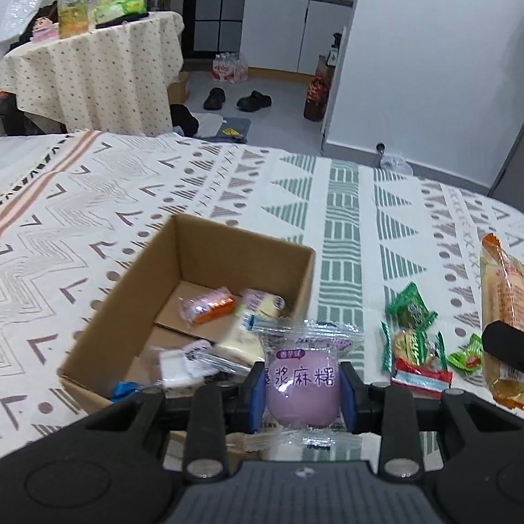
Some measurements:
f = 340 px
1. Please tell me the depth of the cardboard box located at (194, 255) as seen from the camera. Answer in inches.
13.8 inches or so.
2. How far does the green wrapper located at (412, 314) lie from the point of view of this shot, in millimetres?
The camera is 377 millimetres from the green wrapper located at (412, 314).
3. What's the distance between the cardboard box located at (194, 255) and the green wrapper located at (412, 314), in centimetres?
That's roughly 25.5 centimetres.
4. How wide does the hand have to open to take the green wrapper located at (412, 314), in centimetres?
5.6 centimetres
